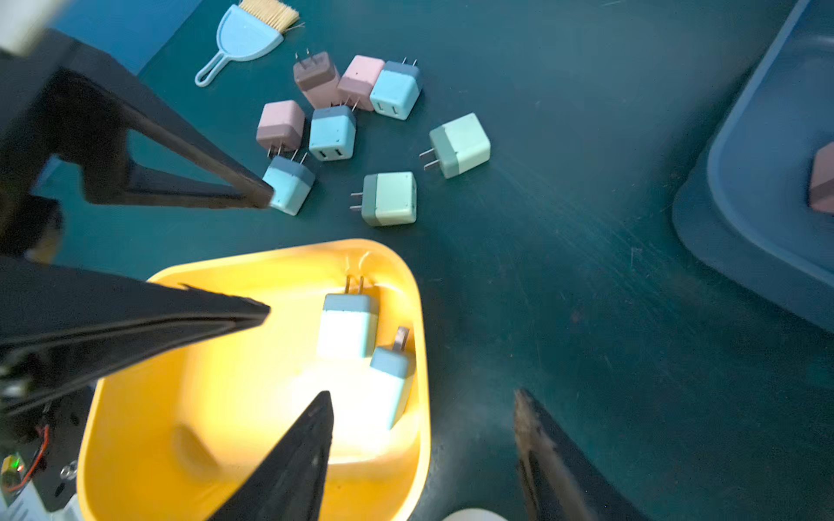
[request] 10 centimeters of clearance, enough for the blue cube seen at (334,122)?
[reply] Yep.
[request] Camera-to-blue cube seen at (334,122) range in cm?
[reply] 29.9 centimeters.
[request] What's the distance from my viewpoint to the pink cube seen at (363,71) in cm?
[reply] 31.3 centimeters.
